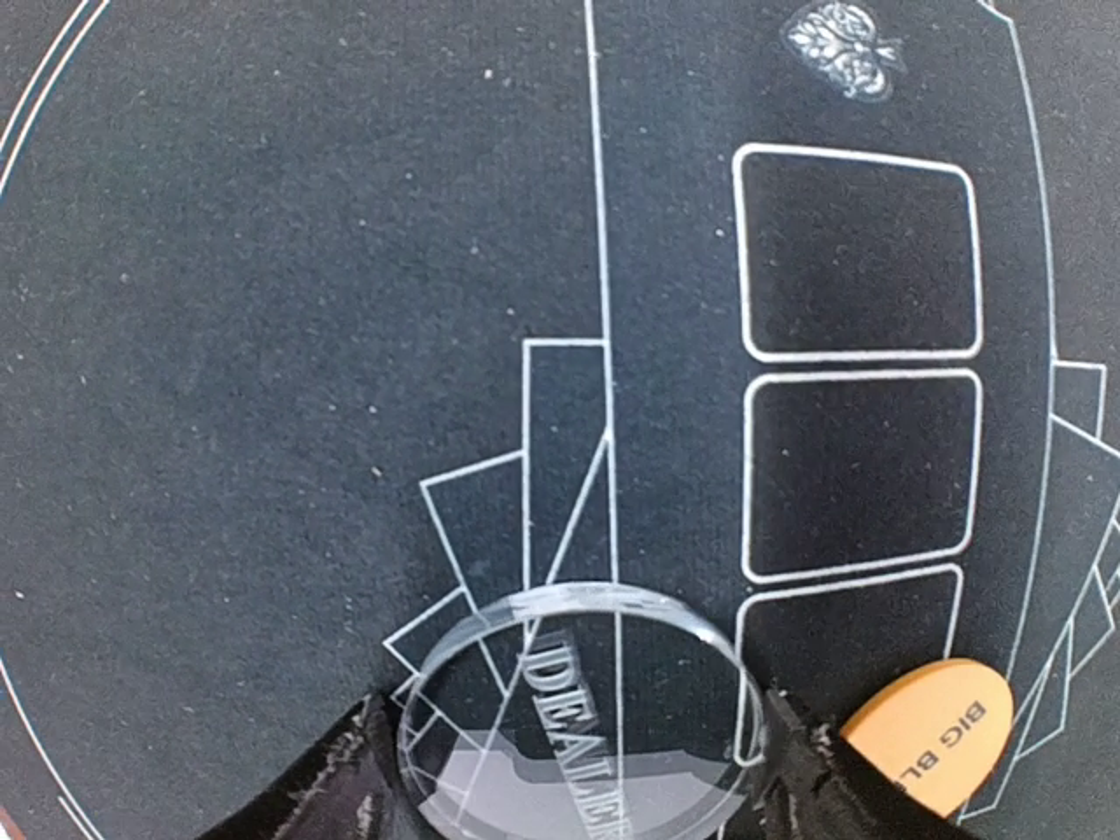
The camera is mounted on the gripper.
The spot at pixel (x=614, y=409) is 0 centimeters above the work surface.
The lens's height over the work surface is 8 centimeters.
